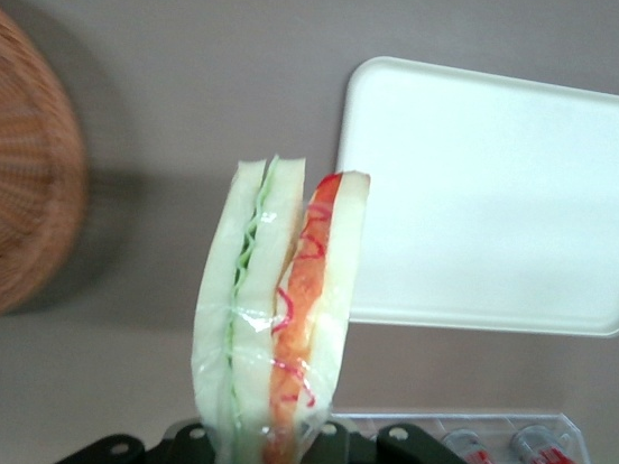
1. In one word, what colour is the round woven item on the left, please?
Brown
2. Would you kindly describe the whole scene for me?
A black gripper at the bottom of the view is holding a sandwich in clear wrapping above a plain grey surface. A large white tray lies to the right, and part of a round woven item is visible on the left. At the lower right, there is a clear container with a couple of cylindrical items in it.
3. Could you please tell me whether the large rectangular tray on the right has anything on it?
The visible part of the tray is empty.
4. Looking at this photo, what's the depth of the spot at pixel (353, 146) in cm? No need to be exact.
roughly 42cm
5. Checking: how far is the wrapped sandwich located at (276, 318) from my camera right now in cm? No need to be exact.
roughly 12cm
